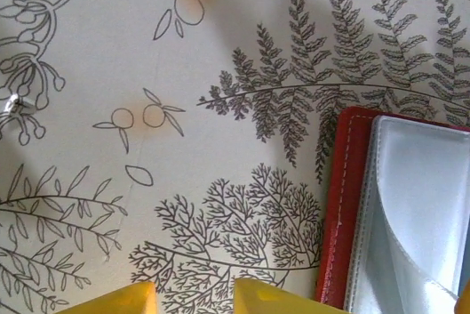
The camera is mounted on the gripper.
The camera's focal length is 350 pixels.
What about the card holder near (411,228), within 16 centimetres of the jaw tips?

Yes

